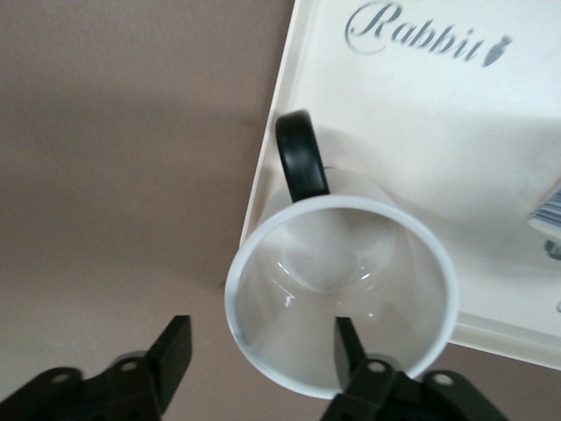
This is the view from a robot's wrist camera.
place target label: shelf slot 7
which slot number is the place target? Slot 7
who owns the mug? Can't tell who owns it from a photo.
How far is point <470, 39> from me, looking through this camera? 18.1 cm
Find the depth of point <348, 43>. 18.5 cm
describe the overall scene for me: The wrist camera looks down into an empty white mug with a black handle, which sits at the edge of a white tray with 'Rabbit' printed on it. The surface around it is plain and brownish. Two black gripper fingers reach in from the bottom, one of them overlapping the mug's rim.
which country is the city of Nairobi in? Kenya
the depth at point <351, 195>? 12.5 cm
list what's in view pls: A white mug with a black handle, a white tray with lettering, part of a striped item at the right edge, and black gripper fingers, all over a brownish surface.
